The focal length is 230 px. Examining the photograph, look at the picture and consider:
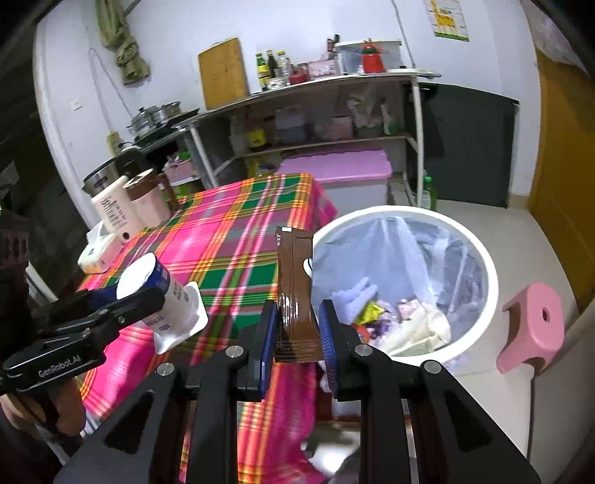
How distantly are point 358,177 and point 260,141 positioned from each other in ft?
2.117

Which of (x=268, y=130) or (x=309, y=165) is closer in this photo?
(x=309, y=165)

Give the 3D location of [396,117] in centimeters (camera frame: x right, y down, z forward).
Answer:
(53.1, -70.0, 97.1)

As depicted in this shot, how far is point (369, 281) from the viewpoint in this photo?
0.351 meters

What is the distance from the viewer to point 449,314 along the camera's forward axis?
0.278 metres

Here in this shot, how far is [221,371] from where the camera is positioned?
0.065 meters

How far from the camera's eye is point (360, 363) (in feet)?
0.230

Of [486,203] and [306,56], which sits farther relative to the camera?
[486,203]

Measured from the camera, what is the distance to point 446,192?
108.6 centimetres

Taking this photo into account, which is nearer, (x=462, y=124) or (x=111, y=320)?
(x=111, y=320)

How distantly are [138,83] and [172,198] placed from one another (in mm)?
1587

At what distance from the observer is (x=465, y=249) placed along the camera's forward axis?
0.789 ft

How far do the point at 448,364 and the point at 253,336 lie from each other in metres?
0.173

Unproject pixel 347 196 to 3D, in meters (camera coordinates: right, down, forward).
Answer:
(0.217, -0.228, 0.925)

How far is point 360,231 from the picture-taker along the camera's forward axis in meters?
0.331

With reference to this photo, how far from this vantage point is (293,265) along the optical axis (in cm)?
13.7

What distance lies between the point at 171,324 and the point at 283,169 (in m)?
1.030

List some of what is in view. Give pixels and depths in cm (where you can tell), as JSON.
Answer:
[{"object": "white trash bin", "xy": [487, 282], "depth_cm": 18.1}, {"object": "tissue pack", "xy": [97, 249]}, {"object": "long brown packet", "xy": [293, 282], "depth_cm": 13.1}, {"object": "pink stool", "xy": [531, 328]}, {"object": "purple-lidded box", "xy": [334, 167], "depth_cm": 95.4}]
